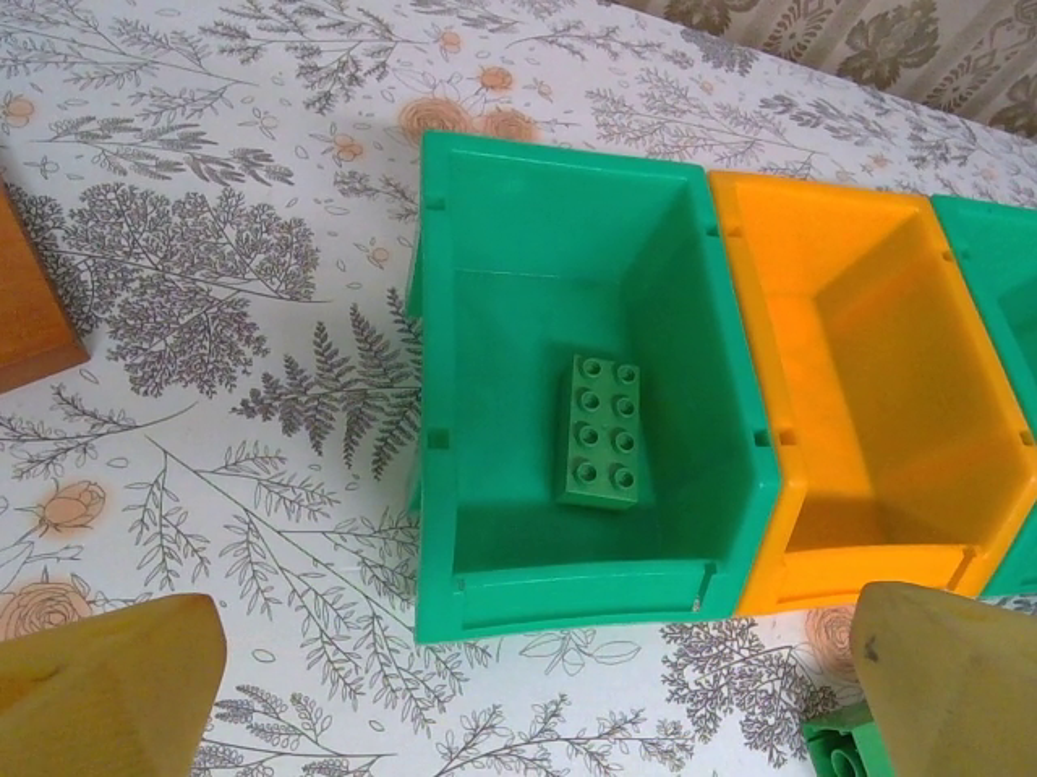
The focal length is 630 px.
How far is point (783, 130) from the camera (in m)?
0.420
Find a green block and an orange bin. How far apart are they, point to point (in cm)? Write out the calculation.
Green block: pixel (600, 433), depth: about 26.7 cm
Orange bin: pixel (901, 437), depth: about 30.4 cm
Difference in the image plane: about 15.1 cm
Depth difference = 30.4 - 26.7 = 3.7 cm
Distance = sqrt(difference in the image plane^2 + depth difference^2) = sqrt(15.1^2 + 3.7^2) = 15.5 cm
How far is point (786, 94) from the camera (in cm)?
43.7
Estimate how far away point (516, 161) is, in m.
0.243
